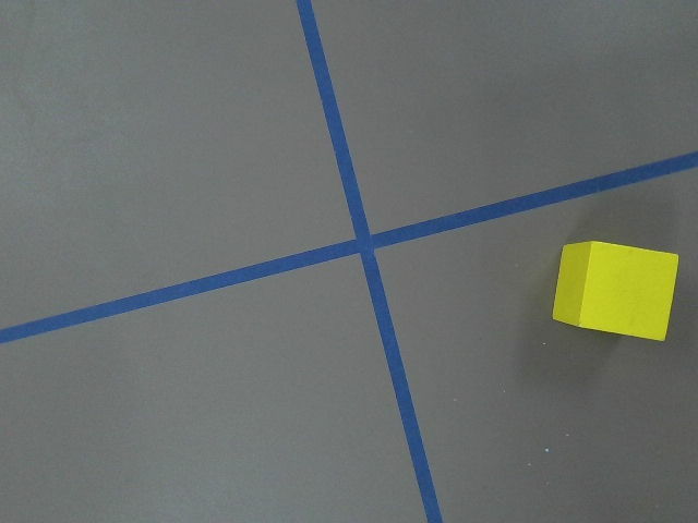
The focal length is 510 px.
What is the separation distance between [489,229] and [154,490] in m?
0.30

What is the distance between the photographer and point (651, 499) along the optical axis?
1.109ft

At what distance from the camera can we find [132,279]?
36.1cm

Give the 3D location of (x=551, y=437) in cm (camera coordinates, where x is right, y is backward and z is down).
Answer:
(13.7, -34.2, 11.8)

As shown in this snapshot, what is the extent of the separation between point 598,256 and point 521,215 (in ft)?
0.21

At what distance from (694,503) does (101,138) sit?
0.48 m

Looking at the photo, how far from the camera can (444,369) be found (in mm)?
346

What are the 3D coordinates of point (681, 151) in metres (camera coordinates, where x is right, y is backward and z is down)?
(0.220, -0.334, -0.074)

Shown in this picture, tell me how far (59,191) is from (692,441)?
47.1 cm

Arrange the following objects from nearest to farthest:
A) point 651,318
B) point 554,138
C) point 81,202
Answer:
point 651,318, point 554,138, point 81,202

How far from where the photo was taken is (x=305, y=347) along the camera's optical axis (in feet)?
1.16

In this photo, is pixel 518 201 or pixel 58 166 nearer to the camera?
pixel 518 201

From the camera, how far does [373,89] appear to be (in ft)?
1.14

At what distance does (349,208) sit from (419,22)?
0.14 metres

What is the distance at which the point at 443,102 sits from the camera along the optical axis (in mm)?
345

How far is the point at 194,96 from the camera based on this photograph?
35.7cm

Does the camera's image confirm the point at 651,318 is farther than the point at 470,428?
No

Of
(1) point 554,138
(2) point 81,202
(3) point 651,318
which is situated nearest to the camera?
(3) point 651,318

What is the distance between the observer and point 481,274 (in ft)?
1.13

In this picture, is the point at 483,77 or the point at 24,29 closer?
the point at 483,77

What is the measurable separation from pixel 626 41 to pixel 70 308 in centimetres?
42.7

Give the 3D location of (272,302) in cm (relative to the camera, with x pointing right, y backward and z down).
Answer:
(-5.4, -35.4, 2.7)

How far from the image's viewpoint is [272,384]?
1.165 ft
